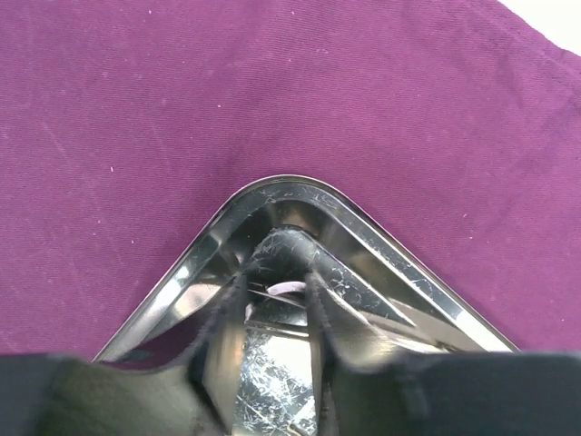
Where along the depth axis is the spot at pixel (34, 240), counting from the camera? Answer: 14.2 centimeters
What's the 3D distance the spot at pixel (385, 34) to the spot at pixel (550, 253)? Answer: 12.2 centimeters
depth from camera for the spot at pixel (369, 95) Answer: 14.3 centimeters
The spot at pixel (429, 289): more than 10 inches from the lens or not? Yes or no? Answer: No
